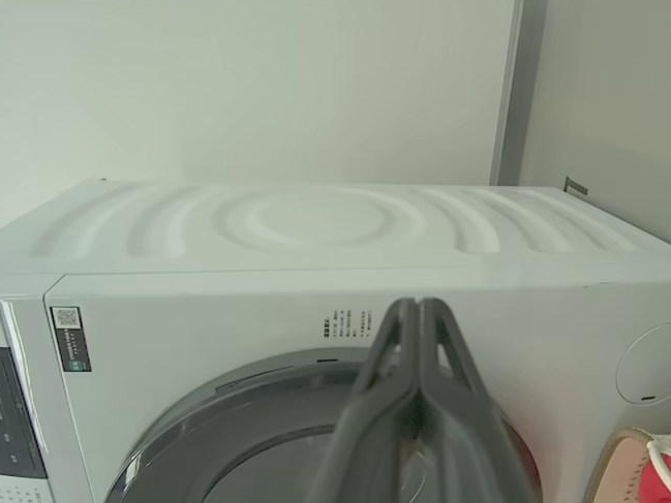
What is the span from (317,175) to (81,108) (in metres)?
0.40

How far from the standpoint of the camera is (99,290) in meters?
0.42

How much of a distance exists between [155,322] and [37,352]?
95 millimetres

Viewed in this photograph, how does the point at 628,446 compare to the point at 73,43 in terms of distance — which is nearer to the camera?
the point at 628,446

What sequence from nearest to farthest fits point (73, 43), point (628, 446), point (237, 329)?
1. point (237, 329)
2. point (628, 446)
3. point (73, 43)

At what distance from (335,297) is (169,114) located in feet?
1.97

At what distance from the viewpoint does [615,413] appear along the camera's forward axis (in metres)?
0.50

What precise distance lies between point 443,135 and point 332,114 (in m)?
0.21

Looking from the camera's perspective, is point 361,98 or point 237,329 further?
point 361,98

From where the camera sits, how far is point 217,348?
0.43 metres

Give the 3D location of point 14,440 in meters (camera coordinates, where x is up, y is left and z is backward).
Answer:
(-0.164, 0.277, -0.464)

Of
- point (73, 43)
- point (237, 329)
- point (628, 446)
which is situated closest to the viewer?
point (237, 329)

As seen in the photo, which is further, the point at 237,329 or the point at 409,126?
the point at 409,126

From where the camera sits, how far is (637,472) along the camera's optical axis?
20.10 inches

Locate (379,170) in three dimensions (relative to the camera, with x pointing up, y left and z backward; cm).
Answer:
(15.3, -8.5, -97.1)

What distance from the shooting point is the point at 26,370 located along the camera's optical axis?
435 millimetres

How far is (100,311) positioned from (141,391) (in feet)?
0.26

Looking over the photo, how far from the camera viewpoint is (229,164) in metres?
0.94

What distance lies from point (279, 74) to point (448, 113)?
1.008 feet

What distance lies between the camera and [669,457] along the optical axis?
0.41m

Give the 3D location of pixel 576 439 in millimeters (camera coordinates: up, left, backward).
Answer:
(-202, -257, -512)

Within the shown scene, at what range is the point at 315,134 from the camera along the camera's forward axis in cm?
92.9

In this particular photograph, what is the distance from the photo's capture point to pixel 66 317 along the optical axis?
42.0 cm
